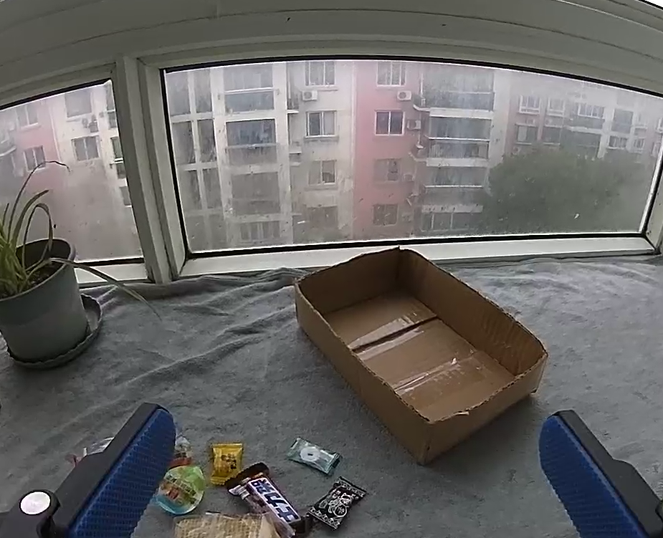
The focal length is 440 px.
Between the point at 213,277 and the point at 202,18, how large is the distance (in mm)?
354

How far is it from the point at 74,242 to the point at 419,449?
58.9 centimetres

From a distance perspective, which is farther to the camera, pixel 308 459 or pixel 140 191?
pixel 140 191

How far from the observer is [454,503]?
1.072ft

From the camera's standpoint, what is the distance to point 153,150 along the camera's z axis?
0.528 meters

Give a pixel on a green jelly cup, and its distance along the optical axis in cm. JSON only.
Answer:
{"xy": [181, 488], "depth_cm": 32.5}

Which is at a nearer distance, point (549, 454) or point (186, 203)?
point (549, 454)

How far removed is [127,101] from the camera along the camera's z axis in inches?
18.49

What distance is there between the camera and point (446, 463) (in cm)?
36.3

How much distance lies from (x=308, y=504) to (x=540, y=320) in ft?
1.252

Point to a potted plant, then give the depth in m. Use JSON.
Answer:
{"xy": [33, 306], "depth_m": 0.425}

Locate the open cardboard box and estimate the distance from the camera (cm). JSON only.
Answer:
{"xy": [524, 345], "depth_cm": 43.0}

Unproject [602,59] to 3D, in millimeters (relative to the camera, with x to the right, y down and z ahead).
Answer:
(370, -296, 480)

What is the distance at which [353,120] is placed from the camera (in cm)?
57.9

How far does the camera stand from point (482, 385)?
0.435 m

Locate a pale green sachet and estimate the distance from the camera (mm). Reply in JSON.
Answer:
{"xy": [314, 454], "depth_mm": 375}

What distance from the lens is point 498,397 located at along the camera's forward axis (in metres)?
0.359

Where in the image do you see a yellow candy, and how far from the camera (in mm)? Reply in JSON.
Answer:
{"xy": [226, 460], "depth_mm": 364}

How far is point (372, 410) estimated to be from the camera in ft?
1.366

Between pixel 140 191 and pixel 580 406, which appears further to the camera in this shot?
pixel 140 191

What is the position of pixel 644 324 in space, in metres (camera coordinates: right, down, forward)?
(0.448, 0.076, 0.516)

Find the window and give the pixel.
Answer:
(409, 155)

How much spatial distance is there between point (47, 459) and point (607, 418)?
1.930 ft
